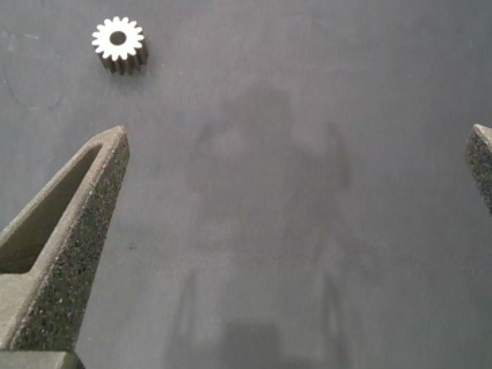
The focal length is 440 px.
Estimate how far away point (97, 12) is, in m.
0.405
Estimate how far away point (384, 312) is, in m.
0.343
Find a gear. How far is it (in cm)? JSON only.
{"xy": [120, 43], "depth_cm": 37.7}
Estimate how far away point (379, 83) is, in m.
0.403
